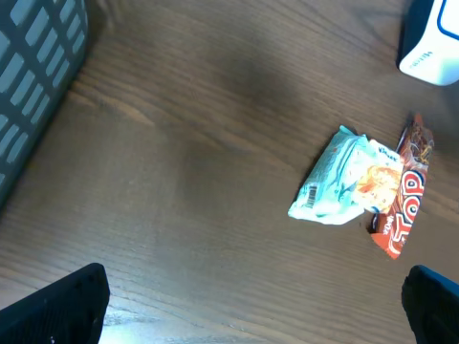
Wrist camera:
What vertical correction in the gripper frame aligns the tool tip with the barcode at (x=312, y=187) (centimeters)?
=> Down 9.2 centimeters.
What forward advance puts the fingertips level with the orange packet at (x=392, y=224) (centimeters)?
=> 22.2 centimeters.
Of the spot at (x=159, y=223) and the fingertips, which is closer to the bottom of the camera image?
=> The fingertips.
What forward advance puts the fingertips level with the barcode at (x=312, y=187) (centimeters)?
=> 22.7 centimeters.
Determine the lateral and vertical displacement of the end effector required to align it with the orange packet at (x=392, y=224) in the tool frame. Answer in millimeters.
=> Right 159 millimeters and down 136 millimeters.
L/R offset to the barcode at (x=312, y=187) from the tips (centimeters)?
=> Right 6.4 centimeters.
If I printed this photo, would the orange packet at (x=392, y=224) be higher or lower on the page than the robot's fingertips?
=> Higher.
